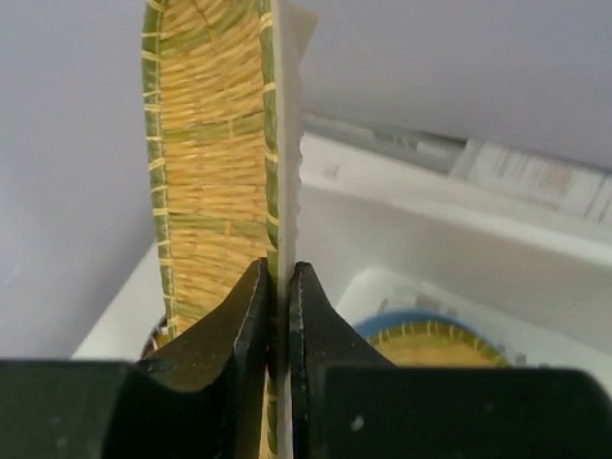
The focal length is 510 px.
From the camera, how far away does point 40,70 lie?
27.42 inches

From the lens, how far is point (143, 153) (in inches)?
32.65

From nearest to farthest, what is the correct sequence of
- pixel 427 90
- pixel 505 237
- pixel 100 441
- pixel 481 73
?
1. pixel 100 441
2. pixel 505 237
3. pixel 481 73
4. pixel 427 90

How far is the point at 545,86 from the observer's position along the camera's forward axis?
403 millimetres

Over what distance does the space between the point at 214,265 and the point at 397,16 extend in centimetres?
31.3

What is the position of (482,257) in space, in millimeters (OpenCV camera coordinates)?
(125, 20, 355)

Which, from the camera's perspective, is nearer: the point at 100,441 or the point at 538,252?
the point at 100,441

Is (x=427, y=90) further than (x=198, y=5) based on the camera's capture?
Yes

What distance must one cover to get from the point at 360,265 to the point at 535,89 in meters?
0.235

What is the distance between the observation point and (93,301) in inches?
34.02

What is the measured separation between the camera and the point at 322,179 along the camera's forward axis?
16.95 inches

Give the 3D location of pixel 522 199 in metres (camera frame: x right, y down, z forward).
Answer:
(0.221, -0.030, 0.512)

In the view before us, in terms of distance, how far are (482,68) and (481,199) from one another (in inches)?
5.76

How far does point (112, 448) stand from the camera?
0.032 meters

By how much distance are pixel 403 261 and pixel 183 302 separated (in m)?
0.275

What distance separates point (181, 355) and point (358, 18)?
462mm

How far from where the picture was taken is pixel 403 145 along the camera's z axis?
2.109 ft

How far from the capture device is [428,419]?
0.033 meters

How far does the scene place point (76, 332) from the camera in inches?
34.09

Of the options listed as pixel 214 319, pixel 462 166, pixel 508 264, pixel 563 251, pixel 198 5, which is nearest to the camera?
pixel 214 319

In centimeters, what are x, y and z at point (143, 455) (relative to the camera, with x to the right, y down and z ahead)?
(-1.1, 1.5, 3.4)

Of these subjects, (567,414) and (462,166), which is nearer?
(567,414)

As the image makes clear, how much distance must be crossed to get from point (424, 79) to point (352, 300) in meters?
0.239
